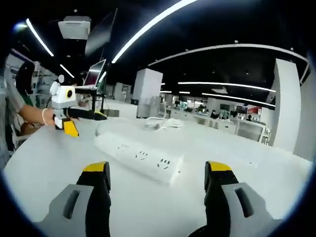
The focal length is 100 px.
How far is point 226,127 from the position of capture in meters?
1.800

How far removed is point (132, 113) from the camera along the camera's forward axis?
2189 mm

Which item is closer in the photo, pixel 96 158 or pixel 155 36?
pixel 96 158

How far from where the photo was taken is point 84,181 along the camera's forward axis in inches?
2.37

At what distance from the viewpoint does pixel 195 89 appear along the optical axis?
17.048 ft

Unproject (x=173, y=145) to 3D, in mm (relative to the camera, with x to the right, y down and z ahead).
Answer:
(56, 94, 343)

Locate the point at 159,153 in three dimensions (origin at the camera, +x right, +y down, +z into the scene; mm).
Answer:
(4, 74, 210)

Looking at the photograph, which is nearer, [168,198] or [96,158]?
[168,198]

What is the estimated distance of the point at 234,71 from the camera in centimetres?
280.0

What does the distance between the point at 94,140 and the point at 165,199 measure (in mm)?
248

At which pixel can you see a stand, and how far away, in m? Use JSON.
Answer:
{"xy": [93, 92], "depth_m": 0.739}

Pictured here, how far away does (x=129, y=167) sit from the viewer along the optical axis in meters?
0.193

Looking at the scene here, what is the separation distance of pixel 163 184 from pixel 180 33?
3091 mm

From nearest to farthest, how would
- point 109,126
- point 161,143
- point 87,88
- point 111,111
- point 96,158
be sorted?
1. point 96,158
2. point 161,143
3. point 109,126
4. point 87,88
5. point 111,111

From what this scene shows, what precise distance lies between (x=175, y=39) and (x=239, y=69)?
2408 millimetres

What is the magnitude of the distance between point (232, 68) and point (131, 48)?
3.778 meters

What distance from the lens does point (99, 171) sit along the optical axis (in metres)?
0.081

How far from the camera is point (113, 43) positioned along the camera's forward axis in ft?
9.016

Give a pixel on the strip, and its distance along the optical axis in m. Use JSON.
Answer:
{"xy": [138, 157], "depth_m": 0.196}

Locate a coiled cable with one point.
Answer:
(163, 123)

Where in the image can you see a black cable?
(195, 232)
